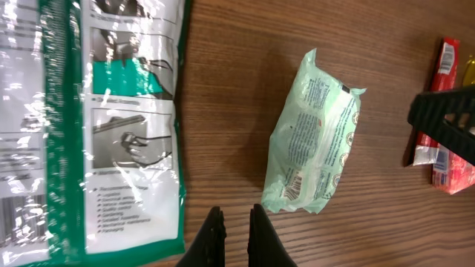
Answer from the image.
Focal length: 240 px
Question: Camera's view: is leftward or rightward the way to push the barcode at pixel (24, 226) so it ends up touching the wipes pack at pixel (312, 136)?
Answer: Rightward.

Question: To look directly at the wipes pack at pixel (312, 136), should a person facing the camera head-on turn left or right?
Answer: Left.

